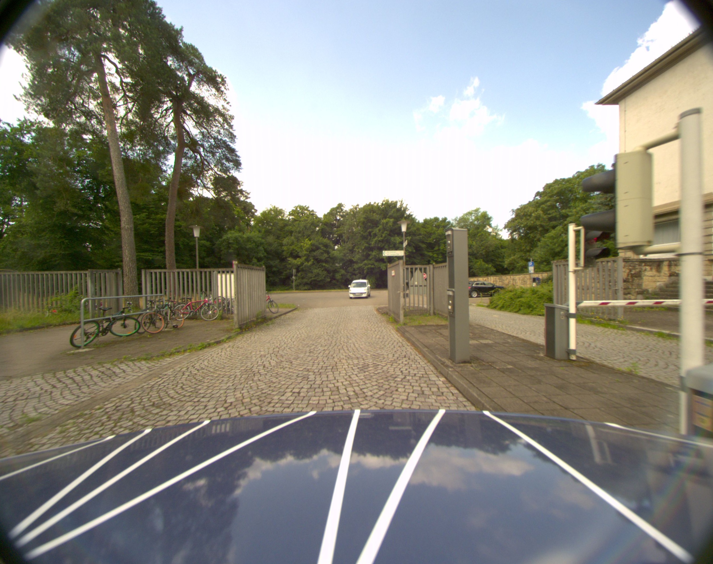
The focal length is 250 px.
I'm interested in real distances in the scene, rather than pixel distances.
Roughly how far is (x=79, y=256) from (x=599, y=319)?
47334 mm

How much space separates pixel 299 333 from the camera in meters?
8.62

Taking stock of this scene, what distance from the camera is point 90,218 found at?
29068 mm

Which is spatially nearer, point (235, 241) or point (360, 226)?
point (235, 241)

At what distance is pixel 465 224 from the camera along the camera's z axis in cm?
7165

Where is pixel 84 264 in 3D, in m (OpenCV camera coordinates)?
(-36.47, -2.68, 33.37)

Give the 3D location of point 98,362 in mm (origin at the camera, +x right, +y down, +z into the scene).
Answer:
(-5472, 1631, 5285)

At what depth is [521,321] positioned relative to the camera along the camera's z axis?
9903mm

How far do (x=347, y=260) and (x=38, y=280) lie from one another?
150 feet

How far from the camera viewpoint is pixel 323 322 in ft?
35.3

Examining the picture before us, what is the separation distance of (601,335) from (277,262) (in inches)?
1952

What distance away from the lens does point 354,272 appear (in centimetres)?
5496

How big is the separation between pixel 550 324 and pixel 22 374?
9.38 metres

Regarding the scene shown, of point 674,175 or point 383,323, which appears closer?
point 674,175

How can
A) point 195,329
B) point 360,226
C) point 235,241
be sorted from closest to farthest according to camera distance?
1. point 195,329
2. point 235,241
3. point 360,226

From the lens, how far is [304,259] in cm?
4844

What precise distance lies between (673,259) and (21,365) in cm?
946

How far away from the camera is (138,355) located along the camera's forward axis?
227 inches

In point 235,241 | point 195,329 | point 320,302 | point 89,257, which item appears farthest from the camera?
point 235,241

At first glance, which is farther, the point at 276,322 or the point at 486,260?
the point at 486,260

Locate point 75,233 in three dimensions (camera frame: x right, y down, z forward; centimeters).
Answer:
(-3339, -609, 2958)

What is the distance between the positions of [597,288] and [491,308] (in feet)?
20.4

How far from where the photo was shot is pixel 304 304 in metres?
20.4
